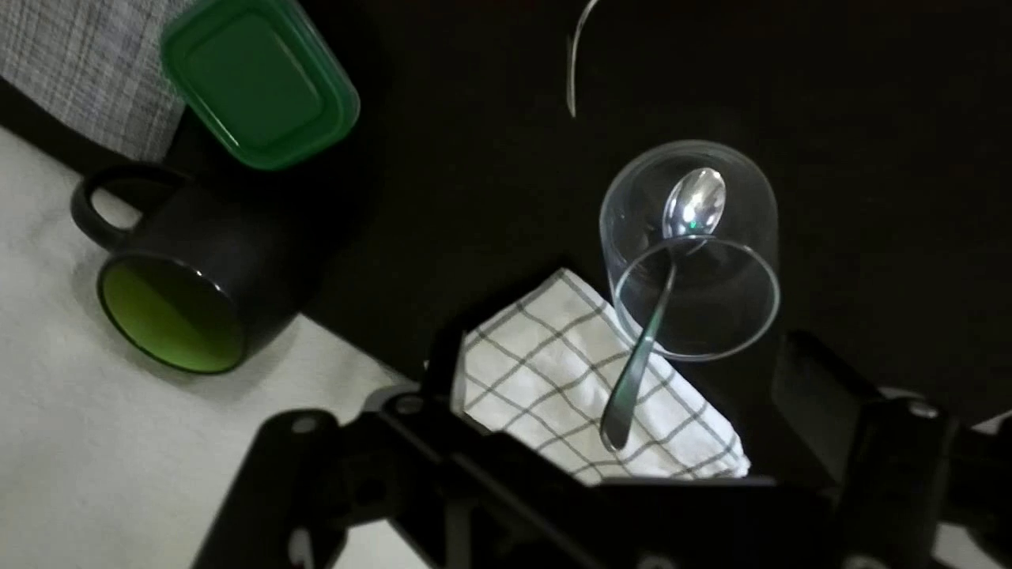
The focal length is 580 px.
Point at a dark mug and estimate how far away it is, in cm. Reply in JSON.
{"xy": [205, 277], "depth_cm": 29.9}
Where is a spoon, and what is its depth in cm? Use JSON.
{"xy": [693, 206], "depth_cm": 31.7}
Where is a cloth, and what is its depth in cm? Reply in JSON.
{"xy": [546, 352], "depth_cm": 41.4}
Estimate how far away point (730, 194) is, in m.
0.318
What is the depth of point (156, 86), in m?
0.347
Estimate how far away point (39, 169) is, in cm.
39.3
